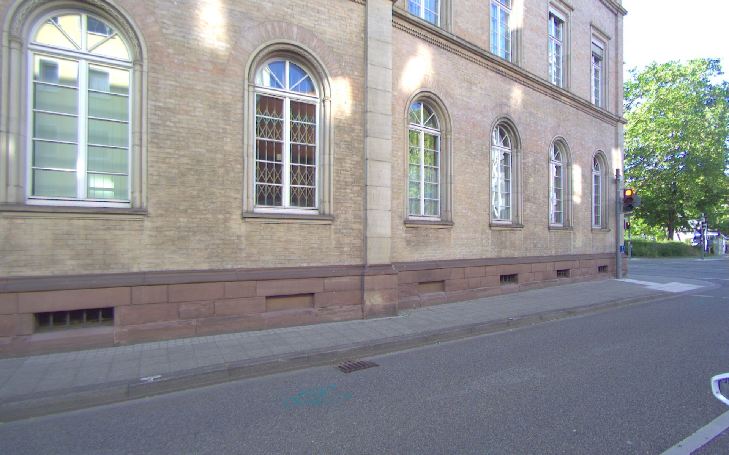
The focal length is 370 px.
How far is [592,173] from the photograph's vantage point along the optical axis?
14.5m

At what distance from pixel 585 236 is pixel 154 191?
13.3 m

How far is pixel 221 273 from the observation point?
577cm

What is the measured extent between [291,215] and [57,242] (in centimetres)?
313

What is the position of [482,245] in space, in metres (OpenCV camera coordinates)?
(2.93, 0.37, 9.54)

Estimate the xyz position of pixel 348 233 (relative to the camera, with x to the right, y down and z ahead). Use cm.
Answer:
(-34, 6, 684)

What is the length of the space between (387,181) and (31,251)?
5.40 meters

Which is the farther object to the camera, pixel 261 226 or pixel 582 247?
pixel 582 247

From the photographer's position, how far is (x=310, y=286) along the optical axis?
6.42 meters

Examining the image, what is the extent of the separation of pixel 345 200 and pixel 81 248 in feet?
12.9

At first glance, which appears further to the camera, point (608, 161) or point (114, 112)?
point (608, 161)

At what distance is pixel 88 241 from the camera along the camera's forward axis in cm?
502

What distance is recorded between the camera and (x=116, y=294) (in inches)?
199

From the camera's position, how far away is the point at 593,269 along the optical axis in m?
13.4

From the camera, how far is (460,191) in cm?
904

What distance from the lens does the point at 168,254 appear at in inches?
214

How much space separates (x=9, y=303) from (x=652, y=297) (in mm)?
13176

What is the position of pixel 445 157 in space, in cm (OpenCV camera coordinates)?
(183, -163, 873)

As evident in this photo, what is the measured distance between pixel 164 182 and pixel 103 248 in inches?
46.3

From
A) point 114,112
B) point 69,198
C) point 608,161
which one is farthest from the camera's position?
point 608,161

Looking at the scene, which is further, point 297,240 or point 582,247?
point 582,247

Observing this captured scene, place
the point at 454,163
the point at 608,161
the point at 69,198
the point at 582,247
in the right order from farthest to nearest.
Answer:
the point at 608,161 → the point at 582,247 → the point at 454,163 → the point at 69,198

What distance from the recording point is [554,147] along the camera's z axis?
12.5m
